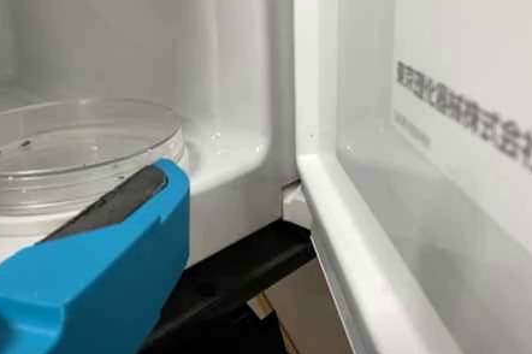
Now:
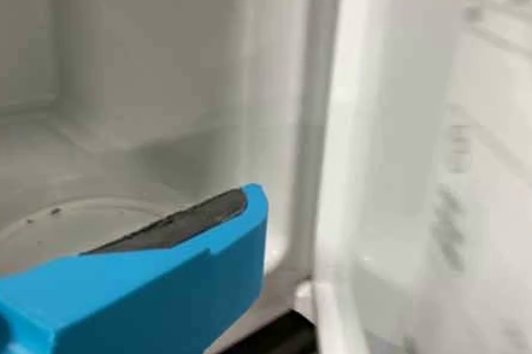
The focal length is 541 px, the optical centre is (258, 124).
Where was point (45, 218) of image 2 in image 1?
moved
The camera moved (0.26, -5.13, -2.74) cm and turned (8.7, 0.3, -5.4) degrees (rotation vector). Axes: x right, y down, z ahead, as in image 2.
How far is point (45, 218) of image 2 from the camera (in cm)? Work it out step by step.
In image 1: it moved, so can't triangulate
Depth ~ 24.9 cm
